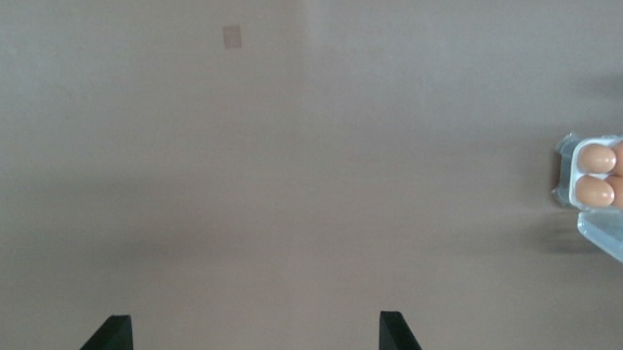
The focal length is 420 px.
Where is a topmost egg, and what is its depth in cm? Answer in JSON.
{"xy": [597, 158], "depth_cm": 56.0}
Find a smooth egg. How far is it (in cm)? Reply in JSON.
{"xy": [595, 191], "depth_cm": 56.8}
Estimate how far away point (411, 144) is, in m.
0.59
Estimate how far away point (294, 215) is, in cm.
60.4
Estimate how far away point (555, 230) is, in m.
0.62
